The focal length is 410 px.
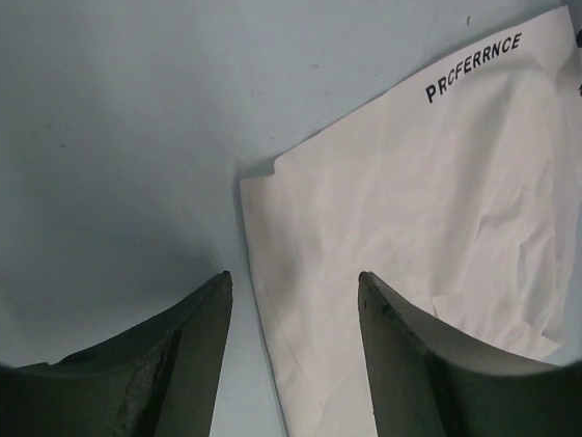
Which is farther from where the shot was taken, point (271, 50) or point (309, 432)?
point (309, 432)

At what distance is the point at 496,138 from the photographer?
0.757 ft

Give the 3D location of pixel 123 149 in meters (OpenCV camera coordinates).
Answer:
(-0.053, -0.022, 0.128)

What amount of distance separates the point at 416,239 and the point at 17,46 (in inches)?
7.09

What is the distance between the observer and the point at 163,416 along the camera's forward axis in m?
0.08

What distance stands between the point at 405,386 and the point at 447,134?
0.518ft

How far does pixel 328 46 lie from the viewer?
0.530ft

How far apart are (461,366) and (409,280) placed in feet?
0.50

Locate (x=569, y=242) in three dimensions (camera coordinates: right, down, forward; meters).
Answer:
(0.217, 0.018, 0.309)

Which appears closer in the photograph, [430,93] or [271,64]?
[271,64]

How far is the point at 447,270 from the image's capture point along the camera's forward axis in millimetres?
229

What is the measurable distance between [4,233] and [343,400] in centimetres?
16.6

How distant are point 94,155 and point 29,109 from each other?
0.02 m

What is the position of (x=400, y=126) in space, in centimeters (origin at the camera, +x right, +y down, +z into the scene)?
(5.1, -4.3, 18.9)

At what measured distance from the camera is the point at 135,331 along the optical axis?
91mm

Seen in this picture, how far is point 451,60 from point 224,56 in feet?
0.39

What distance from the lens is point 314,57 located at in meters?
0.16

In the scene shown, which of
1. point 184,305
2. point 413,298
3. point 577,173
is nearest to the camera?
point 184,305

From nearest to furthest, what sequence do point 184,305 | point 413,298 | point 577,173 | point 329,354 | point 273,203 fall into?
point 184,305 < point 273,203 < point 329,354 < point 413,298 < point 577,173

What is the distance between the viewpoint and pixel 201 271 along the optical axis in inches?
5.88

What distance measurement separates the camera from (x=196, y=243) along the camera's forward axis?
5.76 inches

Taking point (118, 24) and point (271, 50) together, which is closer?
point (118, 24)

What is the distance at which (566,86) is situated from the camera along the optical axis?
0.26m
